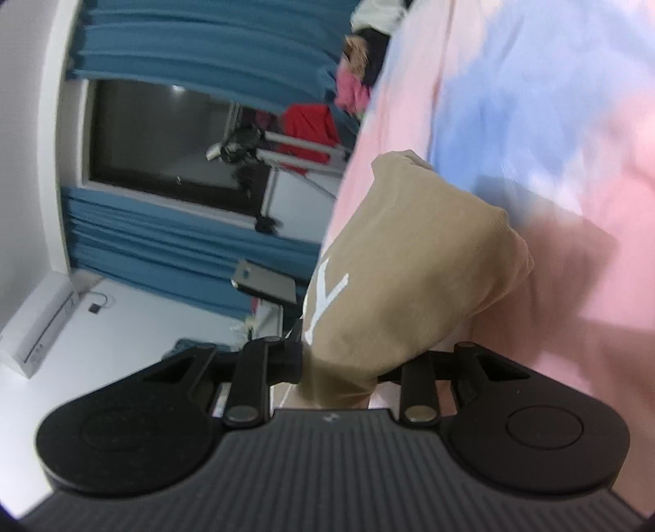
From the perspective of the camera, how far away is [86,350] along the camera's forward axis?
4.639 ft

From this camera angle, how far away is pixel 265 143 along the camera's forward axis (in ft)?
4.355

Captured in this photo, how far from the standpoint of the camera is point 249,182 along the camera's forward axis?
198.9cm

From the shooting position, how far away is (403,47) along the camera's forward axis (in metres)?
0.465

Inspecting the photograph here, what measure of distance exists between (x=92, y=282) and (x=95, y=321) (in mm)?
438

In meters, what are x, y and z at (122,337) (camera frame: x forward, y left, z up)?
(1.641, 1.417, -0.555)

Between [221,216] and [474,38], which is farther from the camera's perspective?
[221,216]

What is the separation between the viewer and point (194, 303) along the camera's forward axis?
2.158m

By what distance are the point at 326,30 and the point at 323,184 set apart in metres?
0.942

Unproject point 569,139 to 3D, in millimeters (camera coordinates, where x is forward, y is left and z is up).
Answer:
(162, -176, 86)

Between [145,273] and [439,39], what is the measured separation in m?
2.338

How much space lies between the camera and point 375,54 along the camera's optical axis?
3.410 feet

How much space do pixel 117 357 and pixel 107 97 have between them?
178.0 cm

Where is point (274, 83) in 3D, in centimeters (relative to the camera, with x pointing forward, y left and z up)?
(145.0, 31.8, 93.5)

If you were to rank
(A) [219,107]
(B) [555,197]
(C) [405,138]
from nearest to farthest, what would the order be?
(B) [555,197] → (C) [405,138] → (A) [219,107]

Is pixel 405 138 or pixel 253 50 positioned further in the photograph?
pixel 253 50

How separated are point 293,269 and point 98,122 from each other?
186.5cm

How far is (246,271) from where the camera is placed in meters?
1.659

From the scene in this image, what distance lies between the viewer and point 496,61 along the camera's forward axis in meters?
0.246

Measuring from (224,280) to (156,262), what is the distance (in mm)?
542

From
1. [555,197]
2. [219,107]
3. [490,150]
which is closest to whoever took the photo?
[555,197]

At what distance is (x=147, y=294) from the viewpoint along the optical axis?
2077 mm

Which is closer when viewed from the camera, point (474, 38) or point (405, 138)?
point (474, 38)
